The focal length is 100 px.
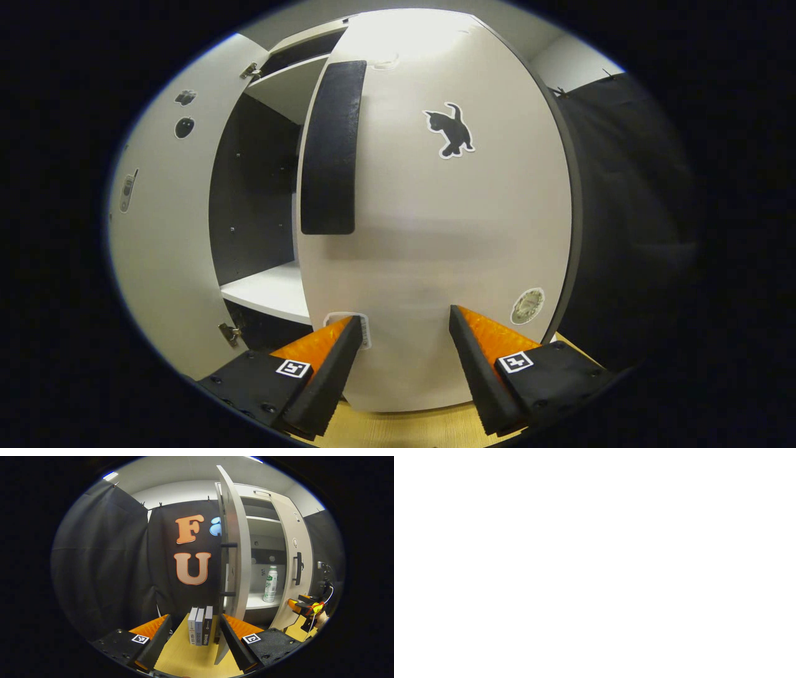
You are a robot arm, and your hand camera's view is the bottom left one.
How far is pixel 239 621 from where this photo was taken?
10.8 cm

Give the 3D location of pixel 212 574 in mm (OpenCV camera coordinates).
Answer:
(142, 63, 847)

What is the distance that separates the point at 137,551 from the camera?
77.7cm

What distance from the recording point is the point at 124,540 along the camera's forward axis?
62.4 cm

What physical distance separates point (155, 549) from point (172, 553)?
191 mm

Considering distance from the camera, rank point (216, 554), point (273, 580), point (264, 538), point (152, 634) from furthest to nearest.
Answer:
point (216, 554) → point (264, 538) → point (273, 580) → point (152, 634)

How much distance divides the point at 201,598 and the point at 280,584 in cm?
70.6

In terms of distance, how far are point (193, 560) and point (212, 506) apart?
0.674 m

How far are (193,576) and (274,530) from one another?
759 mm

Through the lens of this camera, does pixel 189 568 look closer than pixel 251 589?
No

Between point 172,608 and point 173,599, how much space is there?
0.409 ft

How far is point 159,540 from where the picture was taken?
0.903 m

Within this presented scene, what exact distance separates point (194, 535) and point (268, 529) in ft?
2.034

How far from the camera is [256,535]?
1.887 ft

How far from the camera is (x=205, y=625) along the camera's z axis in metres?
0.417

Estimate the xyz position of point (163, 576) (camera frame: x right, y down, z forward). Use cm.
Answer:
(-32.2, 8.7, 91.2)

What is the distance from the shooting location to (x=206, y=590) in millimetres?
864

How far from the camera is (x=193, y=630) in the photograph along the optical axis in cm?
42.7

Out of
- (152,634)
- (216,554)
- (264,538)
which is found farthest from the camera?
(216,554)

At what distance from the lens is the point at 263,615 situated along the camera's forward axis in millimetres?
487

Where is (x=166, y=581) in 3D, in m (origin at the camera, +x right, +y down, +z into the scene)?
(-0.295, 0.144, 0.911)

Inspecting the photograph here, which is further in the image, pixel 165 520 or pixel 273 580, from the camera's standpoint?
pixel 165 520

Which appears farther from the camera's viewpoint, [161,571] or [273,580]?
[161,571]
